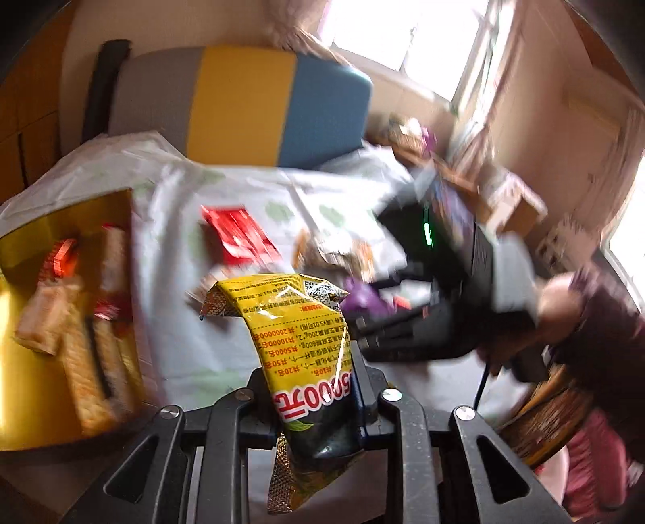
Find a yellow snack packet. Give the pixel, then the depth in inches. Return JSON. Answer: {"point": [298, 327], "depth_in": 3.4}
